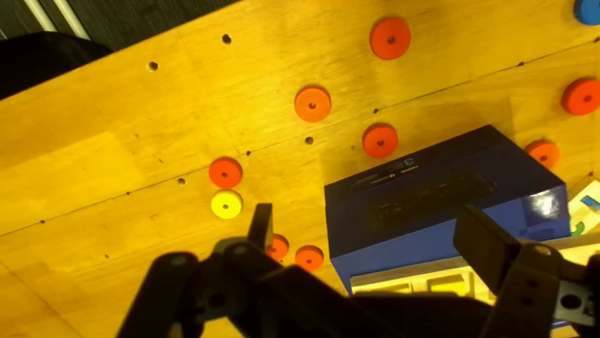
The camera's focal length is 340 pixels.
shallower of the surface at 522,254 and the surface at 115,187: surface at 522,254
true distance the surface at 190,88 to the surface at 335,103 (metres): 0.15
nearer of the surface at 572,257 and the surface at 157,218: surface at 572,257
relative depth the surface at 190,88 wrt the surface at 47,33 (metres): -0.67
